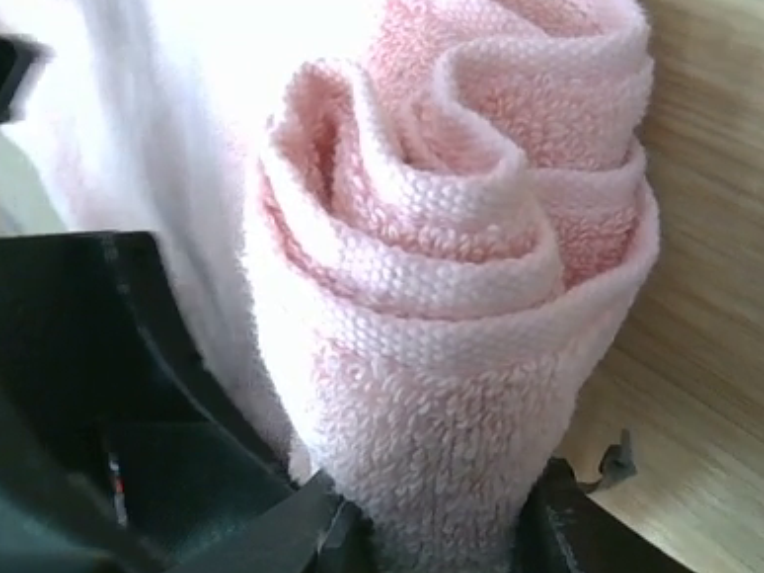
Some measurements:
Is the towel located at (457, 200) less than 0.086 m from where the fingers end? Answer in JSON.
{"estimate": true}

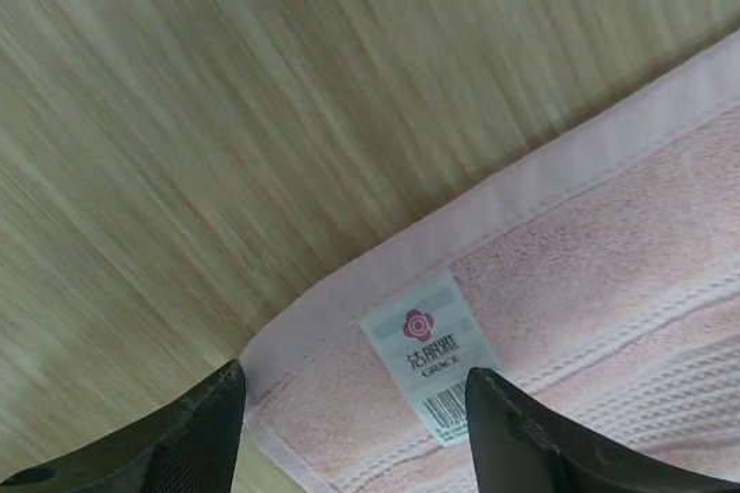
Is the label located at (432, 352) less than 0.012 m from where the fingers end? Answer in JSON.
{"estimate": false}

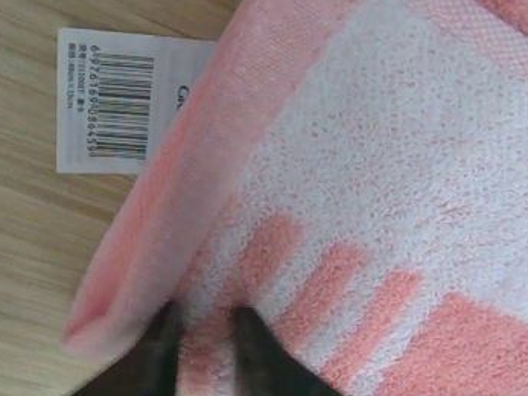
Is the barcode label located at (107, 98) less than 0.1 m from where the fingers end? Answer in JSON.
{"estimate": true}

